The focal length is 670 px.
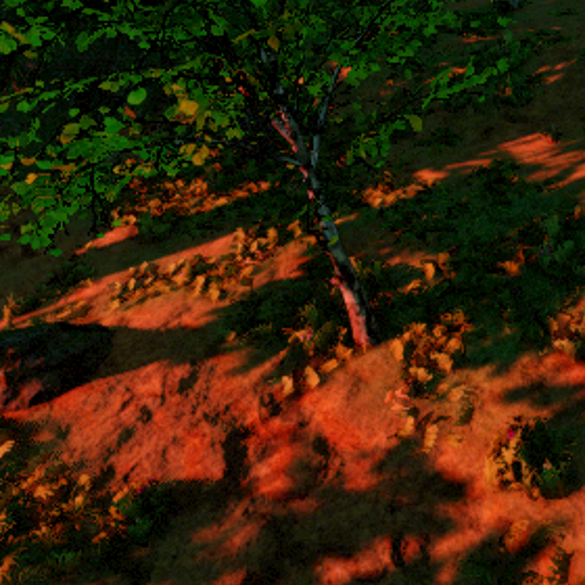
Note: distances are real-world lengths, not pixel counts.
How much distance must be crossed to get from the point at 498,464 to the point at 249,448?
2585 mm

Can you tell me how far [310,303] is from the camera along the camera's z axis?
8.08m

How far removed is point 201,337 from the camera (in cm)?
869

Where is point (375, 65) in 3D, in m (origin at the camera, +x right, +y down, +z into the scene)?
(0.82, -2.27, 6.43)

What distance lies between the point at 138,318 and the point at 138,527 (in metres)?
3.70

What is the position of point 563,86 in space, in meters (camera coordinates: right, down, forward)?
(4.73, -3.59, 10.71)

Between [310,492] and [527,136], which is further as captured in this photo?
[527,136]

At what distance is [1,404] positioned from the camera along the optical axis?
8.32m

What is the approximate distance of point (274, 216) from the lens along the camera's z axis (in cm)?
1099

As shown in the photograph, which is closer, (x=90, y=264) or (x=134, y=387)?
(x=134, y=387)

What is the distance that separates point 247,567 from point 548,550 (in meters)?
2.47

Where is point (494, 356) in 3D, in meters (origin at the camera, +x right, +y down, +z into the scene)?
(2.11, 0.65, 6.82)

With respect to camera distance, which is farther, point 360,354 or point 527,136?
point 527,136

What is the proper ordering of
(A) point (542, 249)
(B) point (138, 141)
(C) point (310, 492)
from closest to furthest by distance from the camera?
(B) point (138, 141), (C) point (310, 492), (A) point (542, 249)

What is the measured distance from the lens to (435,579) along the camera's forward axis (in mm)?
5371

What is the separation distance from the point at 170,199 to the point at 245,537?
7.95 metres

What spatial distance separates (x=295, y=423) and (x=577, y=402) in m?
2.79

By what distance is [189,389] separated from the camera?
7.96 m

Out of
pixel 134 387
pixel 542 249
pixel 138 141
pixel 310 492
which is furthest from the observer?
pixel 134 387

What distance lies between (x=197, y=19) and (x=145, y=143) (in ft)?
8.44

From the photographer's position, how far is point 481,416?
6289mm

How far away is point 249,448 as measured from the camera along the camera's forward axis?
7.11 m

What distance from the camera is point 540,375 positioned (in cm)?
635
